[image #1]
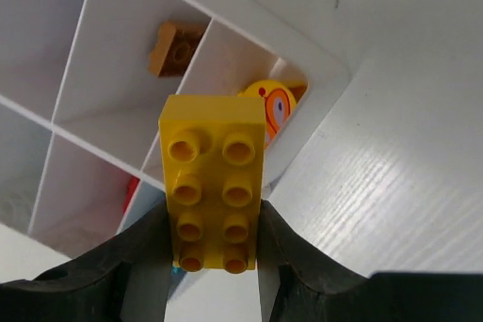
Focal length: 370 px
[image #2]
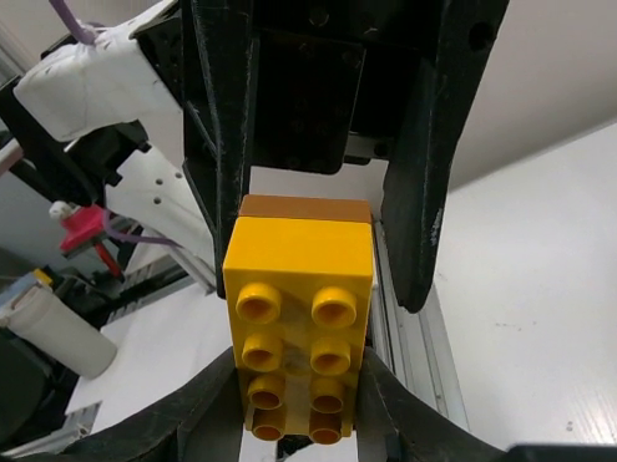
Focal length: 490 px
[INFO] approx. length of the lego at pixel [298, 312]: 7 cm.
